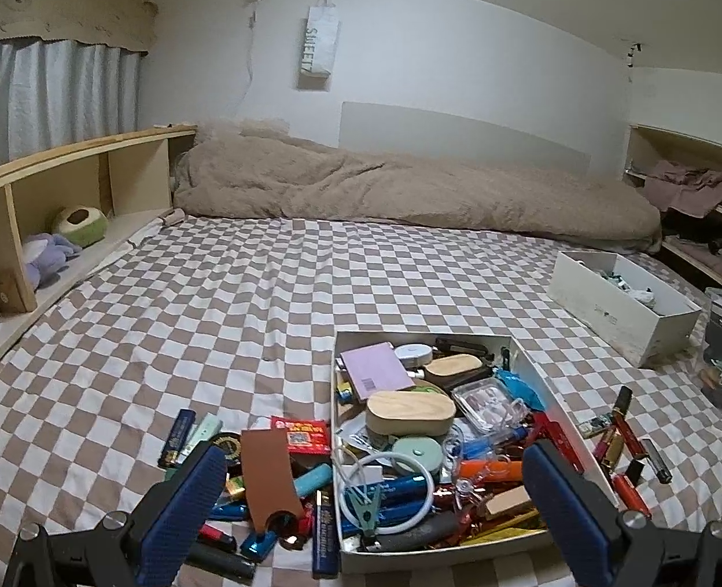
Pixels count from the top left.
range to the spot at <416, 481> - 273 millimetres
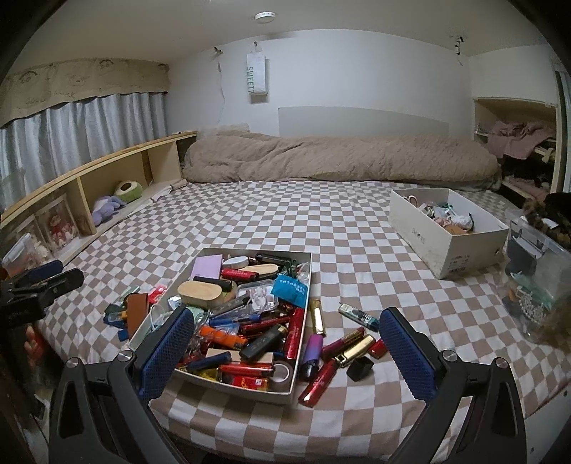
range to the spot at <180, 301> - 380 millimetres
